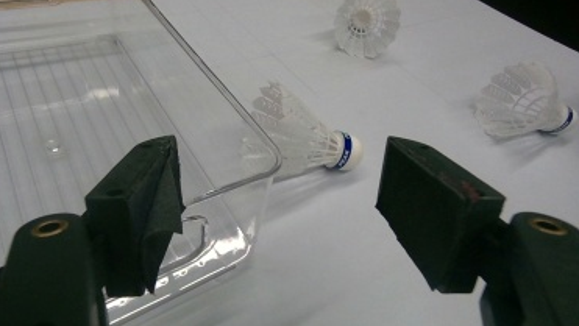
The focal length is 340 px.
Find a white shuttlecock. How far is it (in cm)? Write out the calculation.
Location: (520, 106)
Edges: (522, 63), (527, 133)
Span in the image = sqrt((527 - 522)**2 + (133 - 63)**2) = 70 px
Actual span ~ 6.2 cm
Depth = focal length * actual span / span in the image = 340 * 6.2 / 70 = 30.1 cm
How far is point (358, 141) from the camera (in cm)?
22.9
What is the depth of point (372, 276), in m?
0.19
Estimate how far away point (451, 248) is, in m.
0.08
